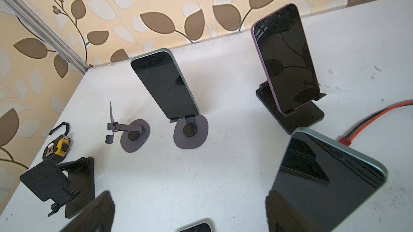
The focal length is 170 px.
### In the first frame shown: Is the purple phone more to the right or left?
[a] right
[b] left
[a] right

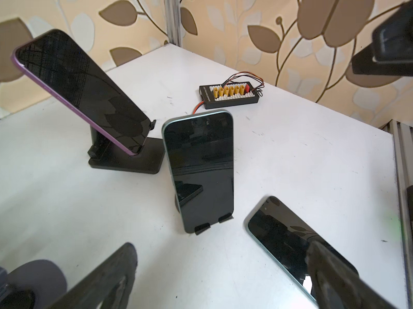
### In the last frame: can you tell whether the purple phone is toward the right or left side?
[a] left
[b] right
[a] left

